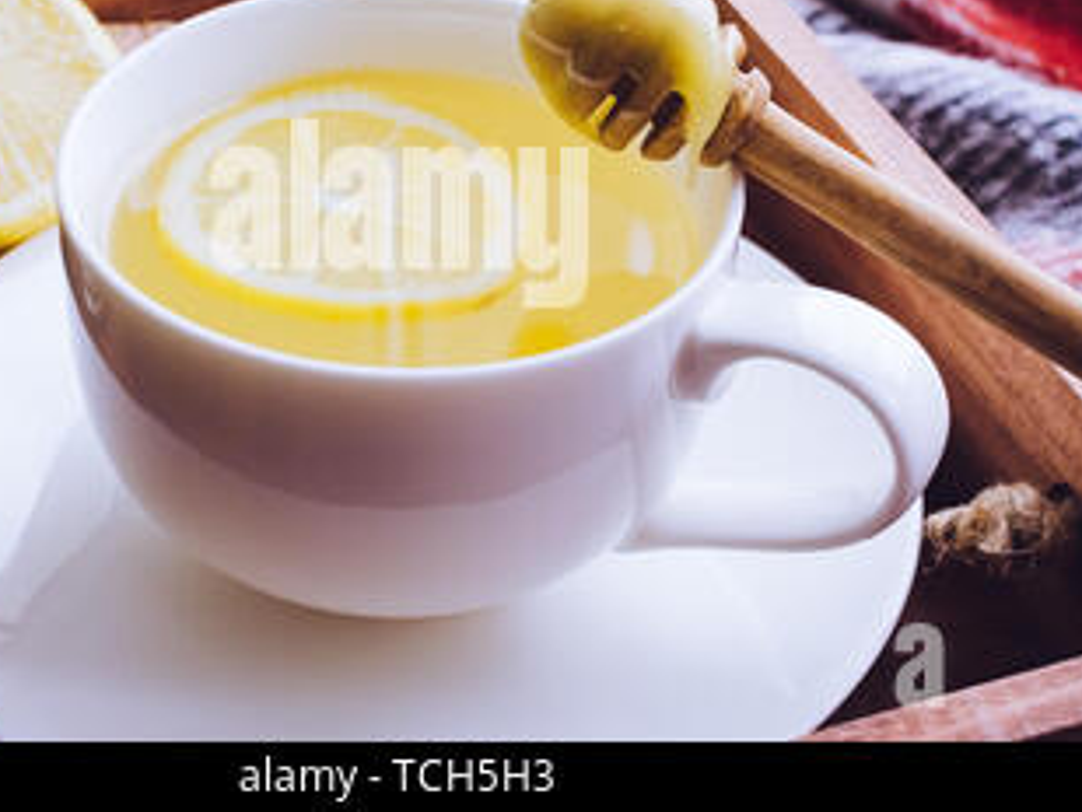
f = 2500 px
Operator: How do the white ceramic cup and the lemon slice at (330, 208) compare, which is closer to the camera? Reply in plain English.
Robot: The white ceramic cup is nearer the lens.
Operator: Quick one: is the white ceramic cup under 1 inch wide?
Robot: No
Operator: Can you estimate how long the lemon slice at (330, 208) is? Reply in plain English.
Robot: 2.0 inches, roughly.
